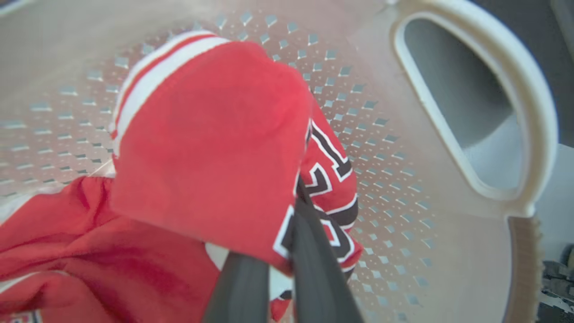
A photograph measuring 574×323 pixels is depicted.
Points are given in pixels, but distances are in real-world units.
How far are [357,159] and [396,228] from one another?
0.055 meters

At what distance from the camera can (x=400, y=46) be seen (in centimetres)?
9.8

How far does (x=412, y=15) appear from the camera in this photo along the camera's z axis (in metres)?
0.084

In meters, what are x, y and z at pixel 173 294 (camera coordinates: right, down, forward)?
(-0.069, 0.084, 0.128)

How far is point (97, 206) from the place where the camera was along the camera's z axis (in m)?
0.146

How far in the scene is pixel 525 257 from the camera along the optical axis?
0.310ft

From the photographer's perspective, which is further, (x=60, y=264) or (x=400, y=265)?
(x=400, y=265)

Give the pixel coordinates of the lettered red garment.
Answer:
(211, 148)

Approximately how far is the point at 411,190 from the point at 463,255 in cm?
4.3

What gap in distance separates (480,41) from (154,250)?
7.55 inches

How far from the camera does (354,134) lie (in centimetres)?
14.5

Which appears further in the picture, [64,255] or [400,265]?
[400,265]

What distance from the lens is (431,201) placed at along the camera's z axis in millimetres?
128

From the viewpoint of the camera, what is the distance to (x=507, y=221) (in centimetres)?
10.0

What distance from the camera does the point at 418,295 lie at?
13.1 cm

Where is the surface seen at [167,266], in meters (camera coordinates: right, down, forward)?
(-0.076, 0.070, 0.135)
